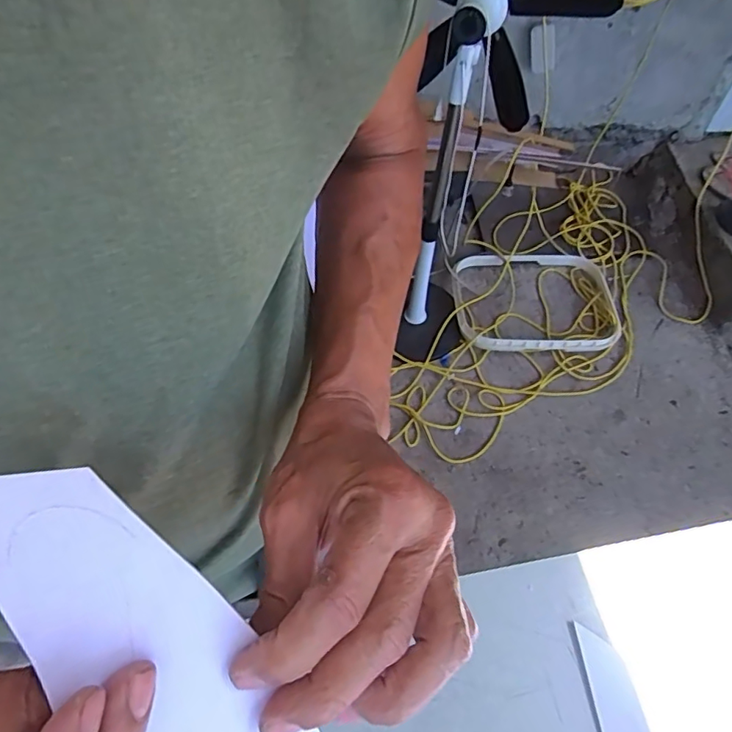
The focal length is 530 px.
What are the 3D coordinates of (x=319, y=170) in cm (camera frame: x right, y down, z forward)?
(-2.2, -9.1, 24.4)

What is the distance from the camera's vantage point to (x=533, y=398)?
1.355m

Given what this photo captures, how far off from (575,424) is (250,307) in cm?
125.9

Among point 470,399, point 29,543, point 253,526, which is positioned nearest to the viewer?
point 29,543

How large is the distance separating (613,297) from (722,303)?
10.73 inches

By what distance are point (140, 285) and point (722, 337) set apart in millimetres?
1625

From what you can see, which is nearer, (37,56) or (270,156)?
(37,56)

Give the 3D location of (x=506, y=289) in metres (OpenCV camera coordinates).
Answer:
(0.405, -0.224, 1.535)

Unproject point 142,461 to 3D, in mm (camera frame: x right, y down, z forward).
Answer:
(-102, 43, 240)

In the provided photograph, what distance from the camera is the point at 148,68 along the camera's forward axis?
6.25 inches

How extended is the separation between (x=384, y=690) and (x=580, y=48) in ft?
5.229

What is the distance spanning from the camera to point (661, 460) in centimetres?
127.8

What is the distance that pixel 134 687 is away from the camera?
0.175 meters

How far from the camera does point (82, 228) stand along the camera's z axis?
0.597 ft

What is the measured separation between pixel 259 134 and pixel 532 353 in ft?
4.271

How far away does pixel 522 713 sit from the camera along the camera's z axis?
1.226 ft

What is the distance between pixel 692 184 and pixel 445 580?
1.735m

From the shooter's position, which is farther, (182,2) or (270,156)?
(270,156)

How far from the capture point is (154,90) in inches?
6.40

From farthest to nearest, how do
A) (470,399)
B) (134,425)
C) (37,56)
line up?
(470,399) > (134,425) > (37,56)

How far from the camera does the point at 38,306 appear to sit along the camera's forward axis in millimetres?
186

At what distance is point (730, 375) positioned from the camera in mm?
1410

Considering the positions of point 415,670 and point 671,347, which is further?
point 671,347
